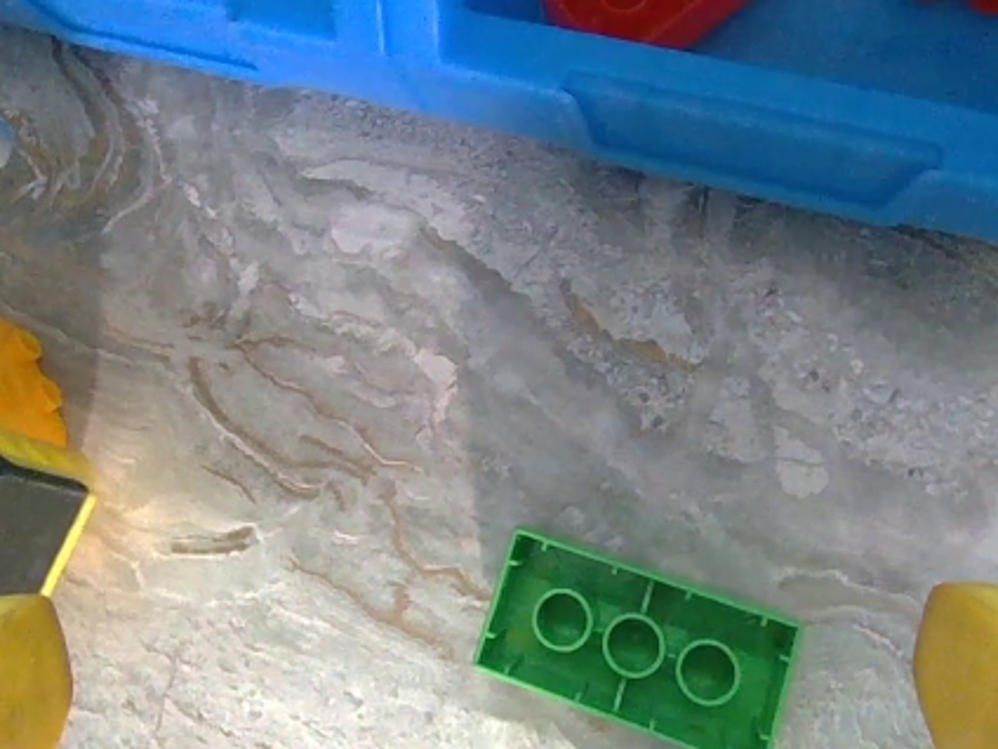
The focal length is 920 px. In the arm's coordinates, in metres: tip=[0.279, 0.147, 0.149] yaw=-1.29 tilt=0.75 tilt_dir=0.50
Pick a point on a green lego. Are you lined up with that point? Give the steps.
Green lego: pixel (639, 648)
Spot straight below the gripper: (600, 593)
Gap right in the image: about 0.008 m
Gap up in the image: about -0.013 m
Image right, in the arm's axes = (cos(yaw), sin(yaw)) = (cos(-1.29), sin(-1.29)) = (0.277, -0.961)
Image up, in the arm's axes = (-sin(yaw), cos(yaw)) = (0.961, 0.277)
Move = gap right * image right + gap up * image up = 0.008 * (0.277, -0.961) + (-0.013) * (0.961, 0.277) = (-0.010, -0.011) m
Goal = tip + move = (0.279, 0.147) + (-0.010, -0.011) = (0.269, 0.136) m
Length of the move = sqrt((-0.010)^2 + (-0.011)^2) = 0.015 m
Lined up (within 0.02 m)? 0.015 < 0.02, so yes
